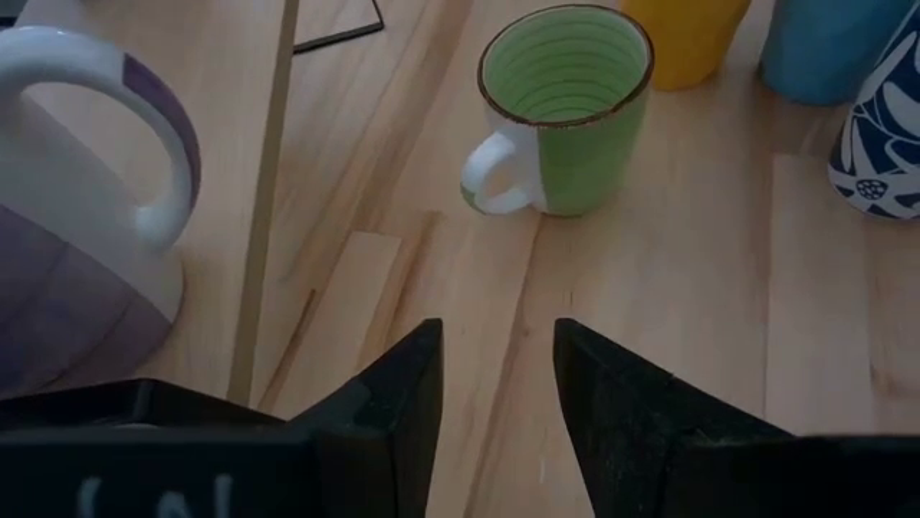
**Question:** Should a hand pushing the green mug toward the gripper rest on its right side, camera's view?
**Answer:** yes

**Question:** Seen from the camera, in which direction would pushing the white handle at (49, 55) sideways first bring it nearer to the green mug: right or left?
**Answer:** right

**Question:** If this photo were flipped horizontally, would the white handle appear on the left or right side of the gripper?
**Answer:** right

